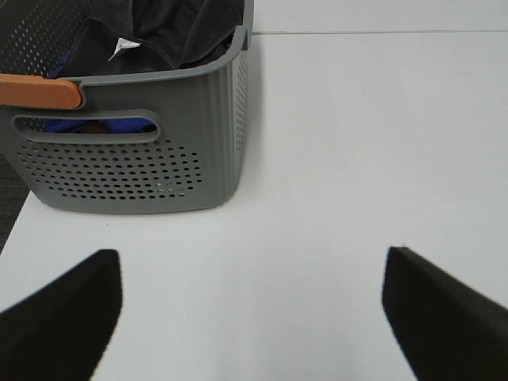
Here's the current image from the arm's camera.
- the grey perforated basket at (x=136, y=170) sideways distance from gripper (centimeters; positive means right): -10.8
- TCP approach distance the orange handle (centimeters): 19.4
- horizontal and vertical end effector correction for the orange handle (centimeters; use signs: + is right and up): -15.3, 2.6
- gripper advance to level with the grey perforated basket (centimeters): 25.3
